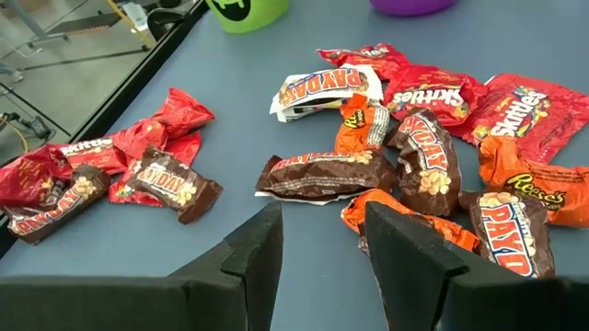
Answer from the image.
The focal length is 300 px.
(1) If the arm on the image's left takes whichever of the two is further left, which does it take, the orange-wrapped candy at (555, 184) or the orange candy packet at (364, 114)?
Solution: The orange candy packet
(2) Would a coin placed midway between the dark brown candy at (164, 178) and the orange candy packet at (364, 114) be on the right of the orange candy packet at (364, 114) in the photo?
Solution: No
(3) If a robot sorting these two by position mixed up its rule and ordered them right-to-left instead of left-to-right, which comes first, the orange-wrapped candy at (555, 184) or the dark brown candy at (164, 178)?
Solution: The orange-wrapped candy
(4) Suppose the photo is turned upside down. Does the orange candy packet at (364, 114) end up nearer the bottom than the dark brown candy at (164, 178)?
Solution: Yes
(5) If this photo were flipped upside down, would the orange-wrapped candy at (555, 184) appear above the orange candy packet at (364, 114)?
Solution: Yes
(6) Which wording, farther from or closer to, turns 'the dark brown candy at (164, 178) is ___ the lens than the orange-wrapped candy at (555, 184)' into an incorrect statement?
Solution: Closer to
